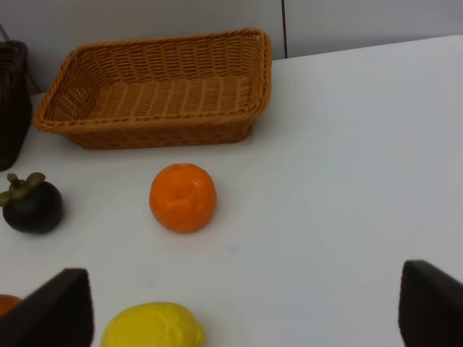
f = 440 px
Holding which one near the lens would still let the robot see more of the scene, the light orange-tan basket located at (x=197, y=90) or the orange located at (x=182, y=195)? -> the orange
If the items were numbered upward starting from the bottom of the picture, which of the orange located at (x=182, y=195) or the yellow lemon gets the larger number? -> the orange
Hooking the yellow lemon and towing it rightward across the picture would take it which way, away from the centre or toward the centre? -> toward the centre
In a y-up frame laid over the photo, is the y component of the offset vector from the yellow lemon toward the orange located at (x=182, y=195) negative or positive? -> positive
